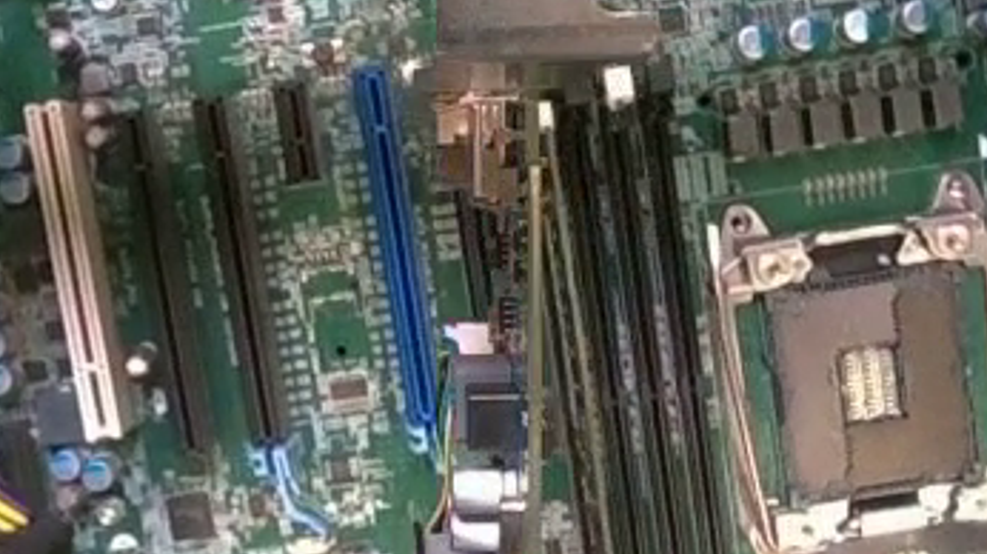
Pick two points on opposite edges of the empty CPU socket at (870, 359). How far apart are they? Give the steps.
Physical size ≈ 8.2 cm
Endpoints: (849, 225), (898, 536)
Size in the image = sqrt((898 - 849)^2 + (536 - 225)^2) = 315 px
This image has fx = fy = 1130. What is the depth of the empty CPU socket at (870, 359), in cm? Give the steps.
Distance = focal length * physical size / size in the image = 1130 * 8.2 / 315 = 29.4 cm
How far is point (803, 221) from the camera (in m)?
0.29
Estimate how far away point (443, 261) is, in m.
0.29
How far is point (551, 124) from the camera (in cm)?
27.0
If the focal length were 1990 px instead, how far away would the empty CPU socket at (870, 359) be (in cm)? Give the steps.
Distance = focal length * physical size / size in the image = 1990 * 8.2 / 315 = 51.8 cm
